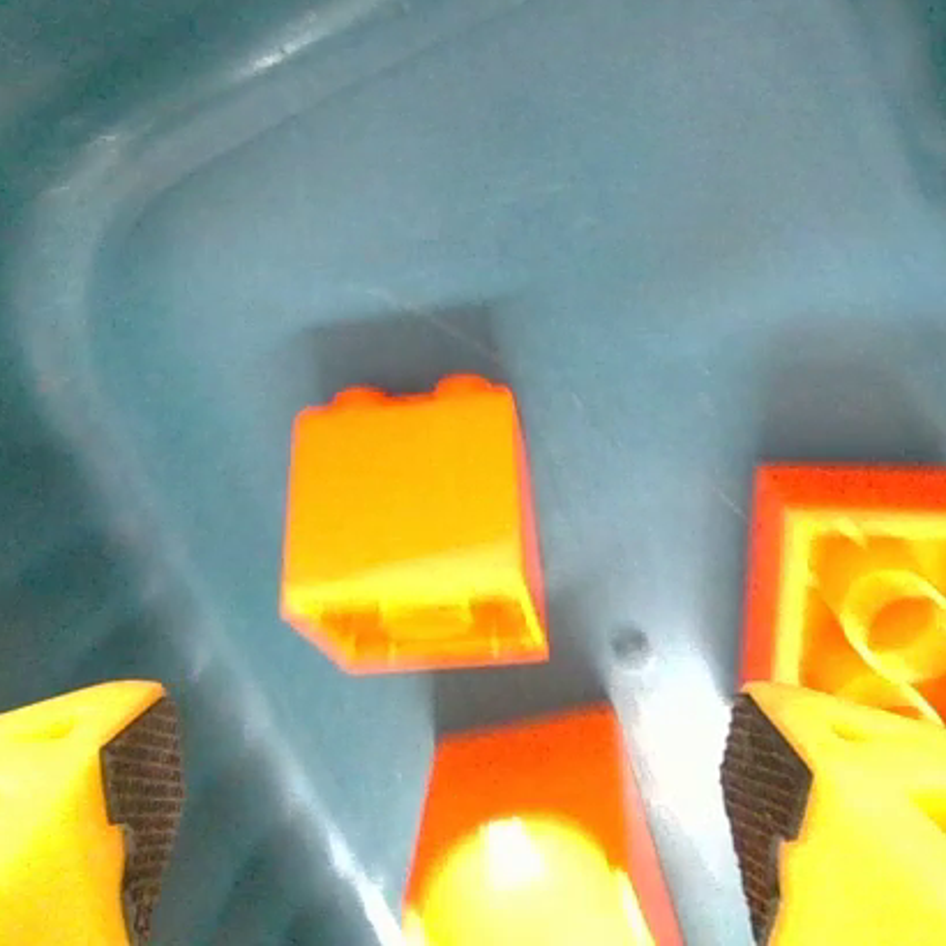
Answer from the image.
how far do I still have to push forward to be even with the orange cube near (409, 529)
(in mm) 30
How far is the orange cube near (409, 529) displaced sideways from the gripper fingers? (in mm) 5 to the left
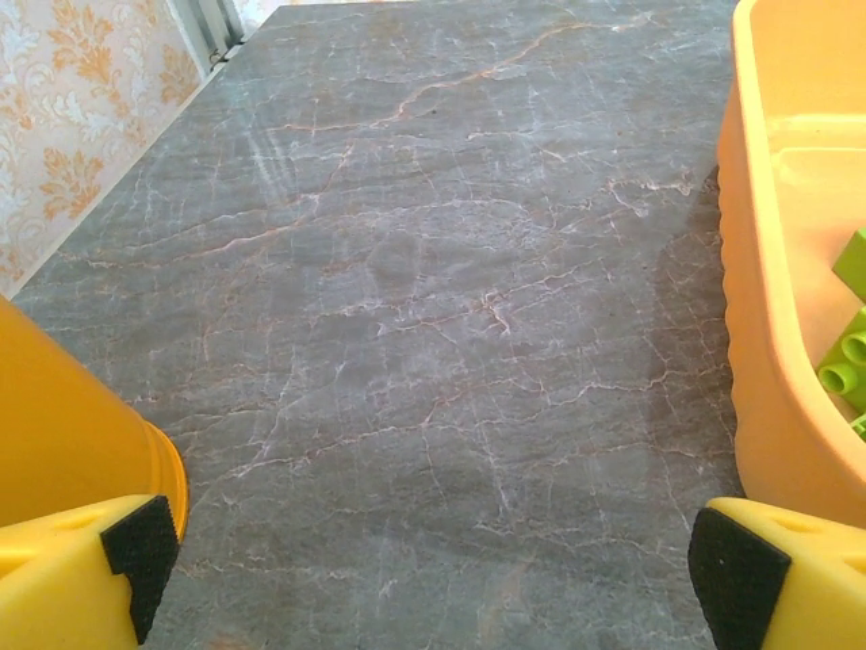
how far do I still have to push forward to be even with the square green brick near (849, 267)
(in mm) 112
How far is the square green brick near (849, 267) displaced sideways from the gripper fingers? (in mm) 148 to the right
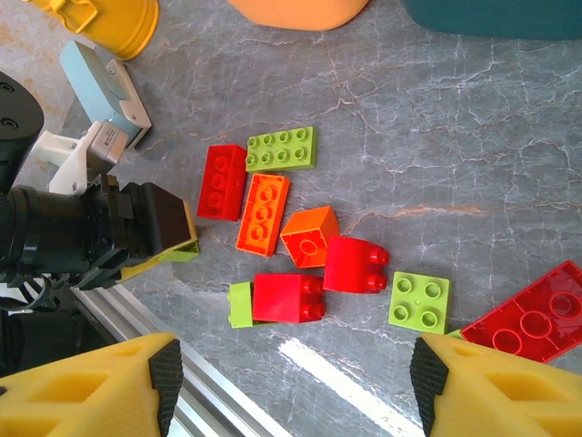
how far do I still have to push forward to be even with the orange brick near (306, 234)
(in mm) 143
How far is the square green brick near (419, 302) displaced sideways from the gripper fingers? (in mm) 71 to the right
